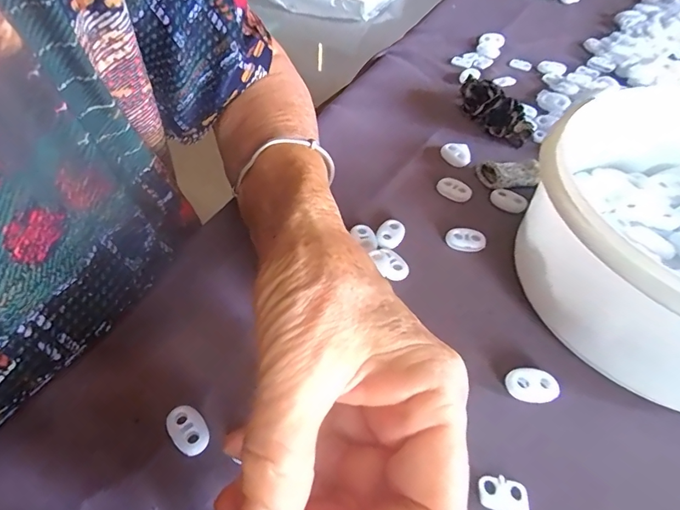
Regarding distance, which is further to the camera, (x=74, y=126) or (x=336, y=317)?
(x=74, y=126)

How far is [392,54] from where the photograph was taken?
419 millimetres

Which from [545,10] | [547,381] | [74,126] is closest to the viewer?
[74,126]

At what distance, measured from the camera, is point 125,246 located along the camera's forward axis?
21.2 centimetres

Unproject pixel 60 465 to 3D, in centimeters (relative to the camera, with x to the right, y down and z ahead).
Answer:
(-12.4, 9.3, 17.3)

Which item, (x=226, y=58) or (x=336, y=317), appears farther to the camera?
(x=226, y=58)

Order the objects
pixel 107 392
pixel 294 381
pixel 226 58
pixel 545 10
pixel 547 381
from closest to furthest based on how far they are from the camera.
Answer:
pixel 294 381 → pixel 107 392 → pixel 547 381 → pixel 226 58 → pixel 545 10

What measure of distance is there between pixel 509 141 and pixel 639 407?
0.201m

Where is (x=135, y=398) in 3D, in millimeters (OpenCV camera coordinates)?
(-96, 67, 188)

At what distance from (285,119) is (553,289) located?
16.0 centimetres

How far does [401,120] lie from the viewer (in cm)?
35.8

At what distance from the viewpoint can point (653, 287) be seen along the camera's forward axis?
16.9 cm

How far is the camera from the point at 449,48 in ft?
1.440

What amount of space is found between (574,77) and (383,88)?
0.527 ft

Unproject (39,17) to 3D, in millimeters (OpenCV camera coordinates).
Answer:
(-117, -93, 152)

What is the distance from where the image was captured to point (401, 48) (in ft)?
1.390

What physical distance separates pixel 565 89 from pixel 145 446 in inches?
15.92

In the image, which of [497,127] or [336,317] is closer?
[336,317]

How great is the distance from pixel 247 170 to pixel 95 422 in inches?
5.64

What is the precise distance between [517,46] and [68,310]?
453 mm

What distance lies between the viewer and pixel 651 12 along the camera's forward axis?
47.9 cm

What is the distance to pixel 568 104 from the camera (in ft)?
1.210

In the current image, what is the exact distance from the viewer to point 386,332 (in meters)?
0.141
